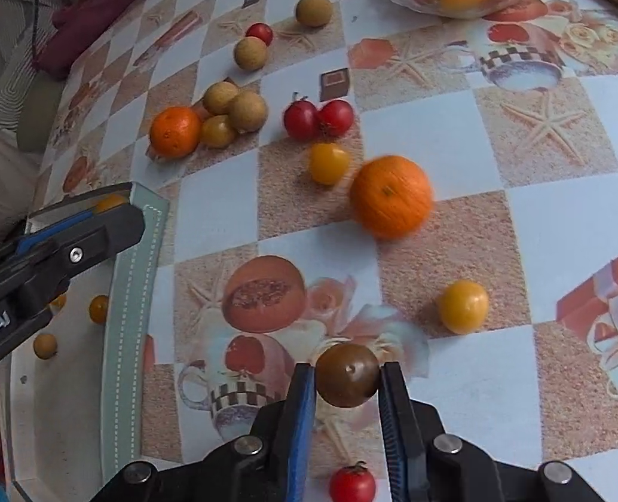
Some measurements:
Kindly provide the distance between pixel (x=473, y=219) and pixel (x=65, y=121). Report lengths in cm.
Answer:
About 52.5 cm.
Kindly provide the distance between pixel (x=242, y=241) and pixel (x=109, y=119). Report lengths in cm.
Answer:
About 26.1 cm.
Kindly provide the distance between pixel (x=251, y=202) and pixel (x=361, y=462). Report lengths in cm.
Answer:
About 15.0 cm.
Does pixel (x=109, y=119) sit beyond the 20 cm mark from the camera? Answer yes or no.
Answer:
yes
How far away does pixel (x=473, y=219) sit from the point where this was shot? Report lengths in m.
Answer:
Looks like 0.155 m.
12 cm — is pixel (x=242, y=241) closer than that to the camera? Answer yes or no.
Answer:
no
